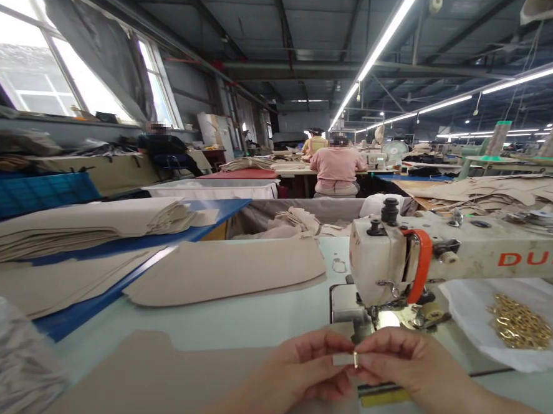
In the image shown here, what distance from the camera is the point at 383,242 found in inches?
6.81

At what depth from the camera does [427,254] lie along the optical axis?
129 mm

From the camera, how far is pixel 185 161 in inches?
148.40

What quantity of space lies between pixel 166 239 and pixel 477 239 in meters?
0.697

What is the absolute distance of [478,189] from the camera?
67.6 cm

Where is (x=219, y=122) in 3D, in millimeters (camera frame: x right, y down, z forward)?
(-1393, -2987, 6260)

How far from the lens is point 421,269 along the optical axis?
135 millimetres

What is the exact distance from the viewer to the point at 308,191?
2.212 metres

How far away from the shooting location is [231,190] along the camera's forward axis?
1.436 meters

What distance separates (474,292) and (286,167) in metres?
1.904

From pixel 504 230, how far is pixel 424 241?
0.417 feet

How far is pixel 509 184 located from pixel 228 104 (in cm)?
723.7

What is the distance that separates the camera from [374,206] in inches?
37.79

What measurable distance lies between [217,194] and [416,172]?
1.689 m

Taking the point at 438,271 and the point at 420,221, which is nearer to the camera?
the point at 438,271

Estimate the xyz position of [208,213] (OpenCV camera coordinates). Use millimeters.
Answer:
(-212, 26, 833)

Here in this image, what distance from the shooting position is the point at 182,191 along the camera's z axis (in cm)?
154.0

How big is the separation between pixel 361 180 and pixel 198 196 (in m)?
1.352

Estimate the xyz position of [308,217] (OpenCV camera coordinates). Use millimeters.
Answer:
(107, 52, 726)
